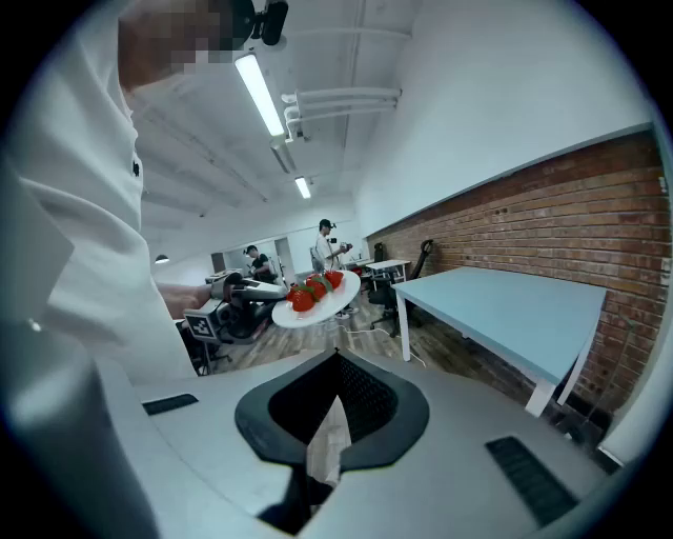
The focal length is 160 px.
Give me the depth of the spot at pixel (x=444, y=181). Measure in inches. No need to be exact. 43 in
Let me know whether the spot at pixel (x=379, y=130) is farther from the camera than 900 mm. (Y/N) Y
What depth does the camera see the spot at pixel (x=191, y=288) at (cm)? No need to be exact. 24 cm
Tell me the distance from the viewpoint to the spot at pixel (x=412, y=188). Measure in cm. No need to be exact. 158 cm
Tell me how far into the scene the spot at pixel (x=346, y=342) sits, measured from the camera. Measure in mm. 1708 mm
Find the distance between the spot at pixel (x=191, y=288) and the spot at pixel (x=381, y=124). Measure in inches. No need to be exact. 106 in
